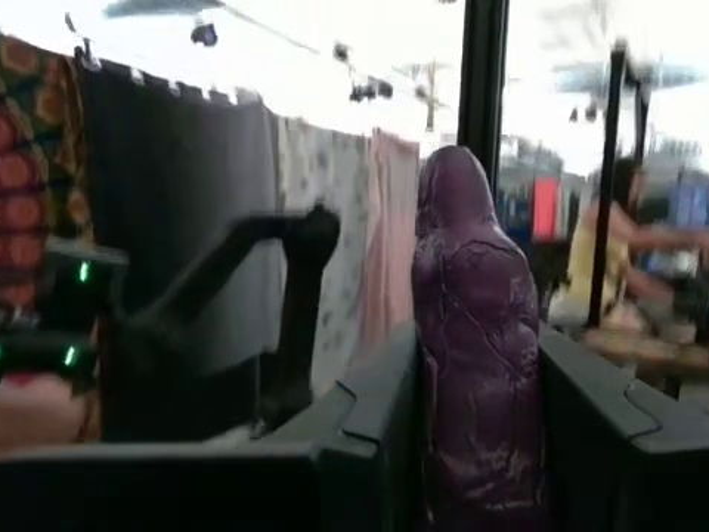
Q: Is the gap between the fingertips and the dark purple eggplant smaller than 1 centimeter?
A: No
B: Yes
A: A
